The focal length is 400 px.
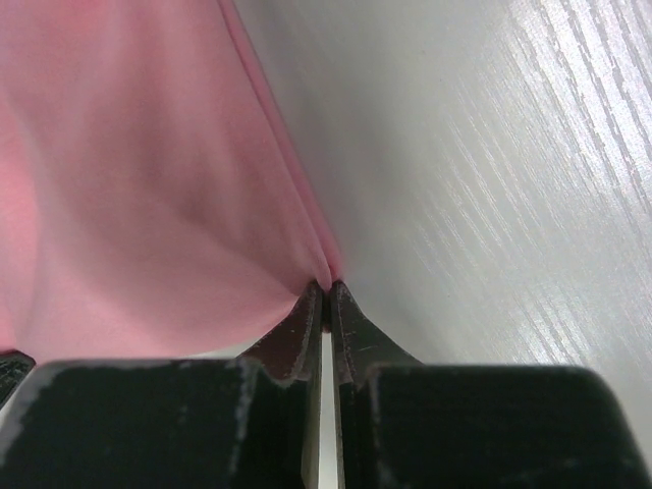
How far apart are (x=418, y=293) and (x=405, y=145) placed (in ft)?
0.191

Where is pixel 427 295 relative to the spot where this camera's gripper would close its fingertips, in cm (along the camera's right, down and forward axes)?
(3.9, 0.3, 0.6)

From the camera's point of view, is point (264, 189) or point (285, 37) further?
point (264, 189)

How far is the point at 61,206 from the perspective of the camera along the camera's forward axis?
7.00 inches

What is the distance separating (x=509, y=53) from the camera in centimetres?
11.3

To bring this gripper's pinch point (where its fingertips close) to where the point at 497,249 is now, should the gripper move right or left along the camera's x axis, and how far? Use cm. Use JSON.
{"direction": "right", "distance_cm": 6.0}

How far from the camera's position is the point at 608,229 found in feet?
0.413

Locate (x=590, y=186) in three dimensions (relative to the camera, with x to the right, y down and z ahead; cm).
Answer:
(8.0, -1.8, 12.2)

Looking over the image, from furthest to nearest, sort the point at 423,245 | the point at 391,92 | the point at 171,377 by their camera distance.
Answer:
the point at 423,245, the point at 391,92, the point at 171,377

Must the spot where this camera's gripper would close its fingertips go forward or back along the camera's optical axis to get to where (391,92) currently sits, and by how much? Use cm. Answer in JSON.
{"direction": "back", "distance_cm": 2.3}

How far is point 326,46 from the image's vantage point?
125 millimetres

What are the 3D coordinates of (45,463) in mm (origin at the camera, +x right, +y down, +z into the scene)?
(-21, 16, 30)

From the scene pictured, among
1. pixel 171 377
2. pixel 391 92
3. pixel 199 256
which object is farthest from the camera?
pixel 199 256

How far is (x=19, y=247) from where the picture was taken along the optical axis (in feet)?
0.657

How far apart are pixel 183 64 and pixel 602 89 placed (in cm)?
13.0

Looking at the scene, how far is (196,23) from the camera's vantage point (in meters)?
0.128

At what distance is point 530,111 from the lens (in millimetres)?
118

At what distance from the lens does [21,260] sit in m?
0.204

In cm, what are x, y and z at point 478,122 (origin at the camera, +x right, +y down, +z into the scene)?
(4.6, -3.8, 12.3)

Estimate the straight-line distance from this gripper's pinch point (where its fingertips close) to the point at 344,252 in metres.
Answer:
0.017

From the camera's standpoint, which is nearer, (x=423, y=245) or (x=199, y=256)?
(x=423, y=245)

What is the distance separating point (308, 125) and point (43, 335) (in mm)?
198

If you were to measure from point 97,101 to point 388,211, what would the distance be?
119 millimetres

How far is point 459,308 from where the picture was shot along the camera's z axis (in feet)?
0.506

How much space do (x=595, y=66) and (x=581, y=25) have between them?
12mm

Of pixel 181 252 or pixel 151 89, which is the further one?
pixel 181 252

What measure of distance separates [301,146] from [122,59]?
7.1cm
